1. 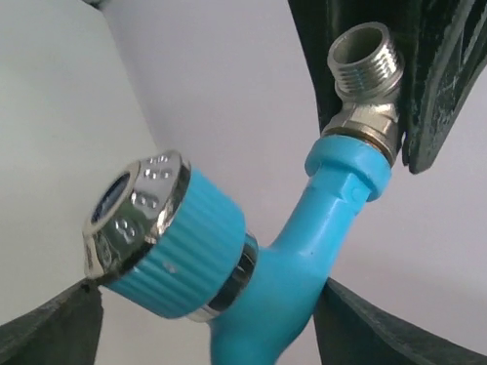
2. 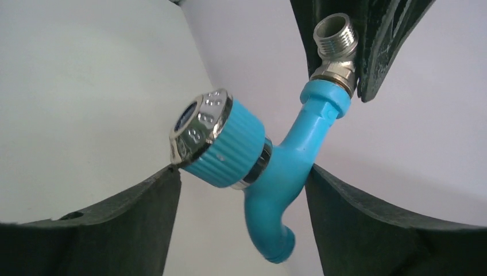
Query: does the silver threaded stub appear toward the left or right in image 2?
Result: right
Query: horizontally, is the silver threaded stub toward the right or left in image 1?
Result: right
